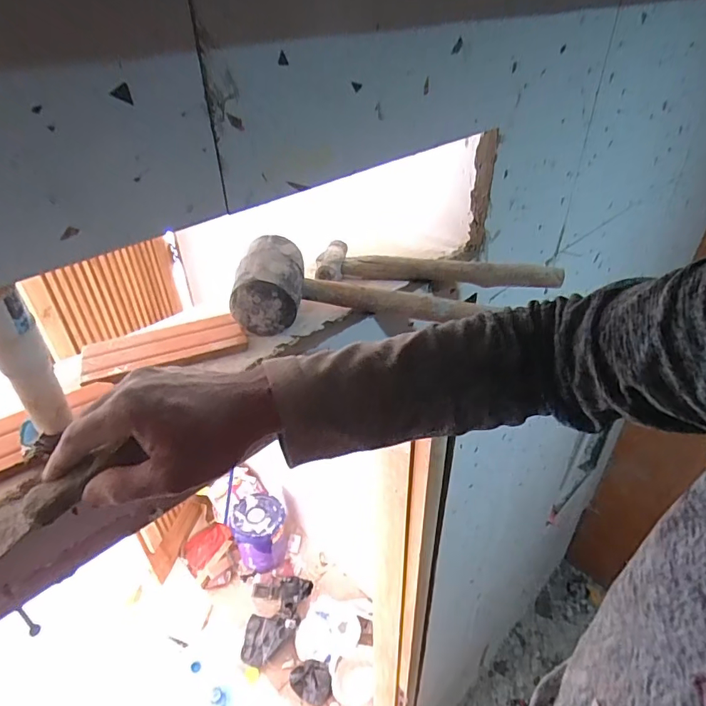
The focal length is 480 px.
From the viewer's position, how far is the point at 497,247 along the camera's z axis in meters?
0.655

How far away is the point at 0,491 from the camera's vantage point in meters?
0.341

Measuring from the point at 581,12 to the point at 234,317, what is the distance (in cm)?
54.6

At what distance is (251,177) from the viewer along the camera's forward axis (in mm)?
341

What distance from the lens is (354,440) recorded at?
0.354 meters

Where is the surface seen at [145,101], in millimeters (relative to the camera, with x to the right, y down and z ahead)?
(-118, -143, 273)

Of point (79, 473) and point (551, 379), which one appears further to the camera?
point (551, 379)

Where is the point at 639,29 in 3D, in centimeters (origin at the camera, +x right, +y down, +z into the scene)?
(42.0, -47.4, 70.2)

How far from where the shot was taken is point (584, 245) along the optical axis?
3.014ft

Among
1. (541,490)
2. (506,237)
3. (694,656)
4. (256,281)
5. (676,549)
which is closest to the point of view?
(694,656)

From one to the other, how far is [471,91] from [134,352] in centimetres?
41.8

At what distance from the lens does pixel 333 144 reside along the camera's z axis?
38.9 centimetres

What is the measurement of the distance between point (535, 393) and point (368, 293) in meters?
0.207

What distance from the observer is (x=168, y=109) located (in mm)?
284

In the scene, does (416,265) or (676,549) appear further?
(416,265)

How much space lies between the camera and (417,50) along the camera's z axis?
39.7cm

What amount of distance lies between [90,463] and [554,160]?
2.195 feet

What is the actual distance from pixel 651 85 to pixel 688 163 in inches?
17.89

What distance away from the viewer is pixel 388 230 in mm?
630

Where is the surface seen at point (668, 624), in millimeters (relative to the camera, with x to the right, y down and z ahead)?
(168, 145, 256)

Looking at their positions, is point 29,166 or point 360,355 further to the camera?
point 360,355

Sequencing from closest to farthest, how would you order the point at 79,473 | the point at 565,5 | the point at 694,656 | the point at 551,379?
1. the point at 694,656
2. the point at 79,473
3. the point at 551,379
4. the point at 565,5
